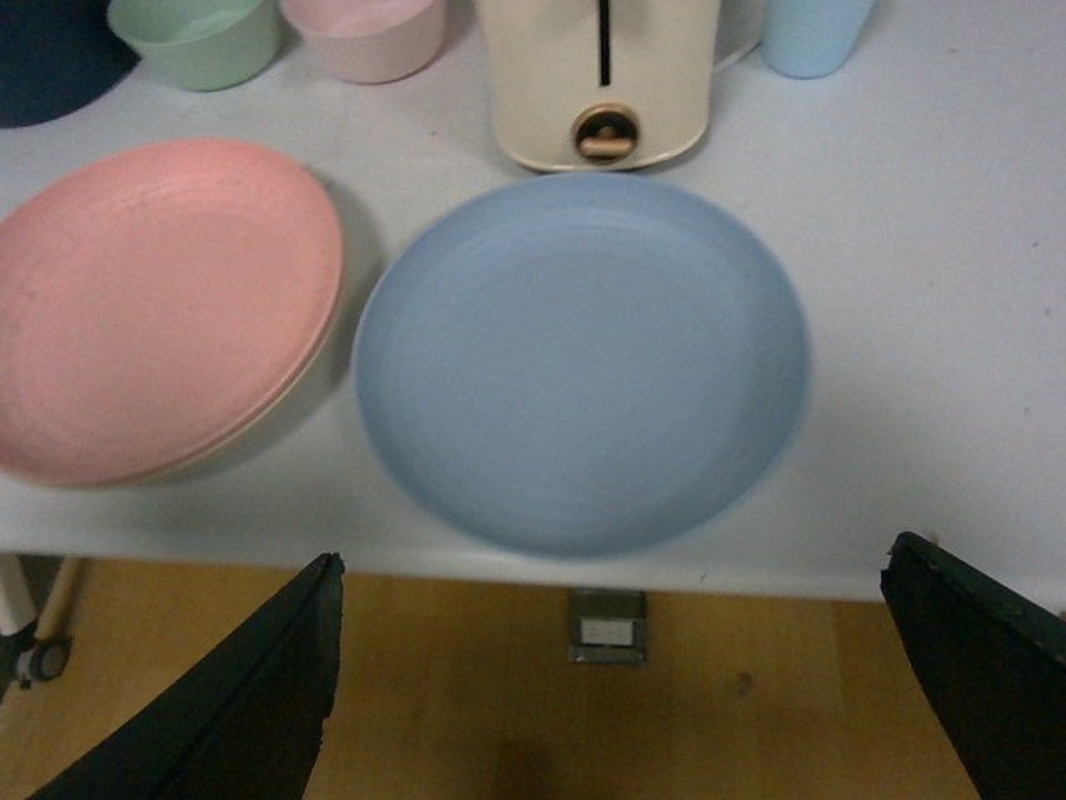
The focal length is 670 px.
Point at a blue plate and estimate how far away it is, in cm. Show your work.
Location: (583, 357)
Edges: (353, 365), (808, 365)
Size in the image = 808 - 353 = 455 px
Real size ≈ 22.4 cm
Depth = focal length · real size / size in the image = 670 · 22.4 / 455 = 33.0 cm
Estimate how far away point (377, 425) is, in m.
0.323
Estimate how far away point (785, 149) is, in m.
0.420
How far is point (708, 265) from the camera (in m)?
0.365
